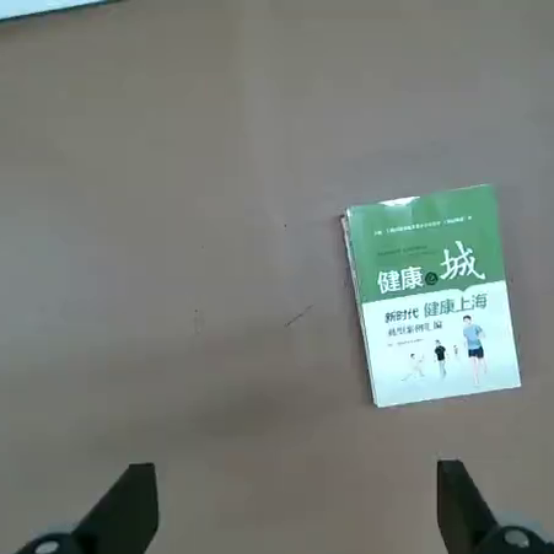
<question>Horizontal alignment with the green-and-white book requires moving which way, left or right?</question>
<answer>It's right for the green-and-white book.</answer>
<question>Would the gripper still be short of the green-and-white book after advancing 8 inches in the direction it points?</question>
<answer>yes</answer>
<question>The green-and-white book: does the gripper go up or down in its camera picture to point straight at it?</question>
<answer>Go up to aim at the green-and-white book.</answer>
